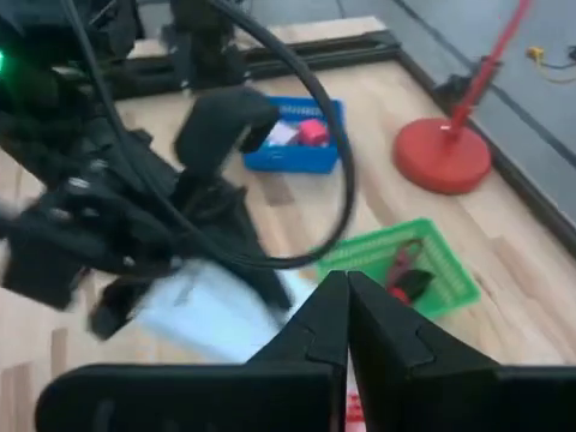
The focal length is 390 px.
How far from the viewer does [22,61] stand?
0.200 meters

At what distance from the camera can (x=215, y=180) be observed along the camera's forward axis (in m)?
0.204

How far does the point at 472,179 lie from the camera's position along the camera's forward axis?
538mm

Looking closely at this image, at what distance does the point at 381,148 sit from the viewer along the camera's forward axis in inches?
23.87

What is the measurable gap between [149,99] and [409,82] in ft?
1.534

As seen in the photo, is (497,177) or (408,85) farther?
(408,85)

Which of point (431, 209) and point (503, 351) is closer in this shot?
point (503, 351)

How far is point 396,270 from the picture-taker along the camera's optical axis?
440 mm

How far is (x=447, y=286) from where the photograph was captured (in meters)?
0.431

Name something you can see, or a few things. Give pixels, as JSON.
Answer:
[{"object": "dark red cable", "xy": [399, 264]}]

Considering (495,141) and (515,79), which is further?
(515,79)

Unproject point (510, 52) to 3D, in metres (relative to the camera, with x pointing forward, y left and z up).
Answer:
(2.600, -1.541, 1.135)

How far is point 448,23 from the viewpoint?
9.044 ft

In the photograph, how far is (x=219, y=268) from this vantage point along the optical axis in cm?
24.0

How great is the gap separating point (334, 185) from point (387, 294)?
474mm

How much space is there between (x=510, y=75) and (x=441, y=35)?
55.4 centimetres

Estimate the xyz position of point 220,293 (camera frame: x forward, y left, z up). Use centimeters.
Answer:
(23.9, 4.1, -4.7)

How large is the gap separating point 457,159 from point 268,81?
357mm
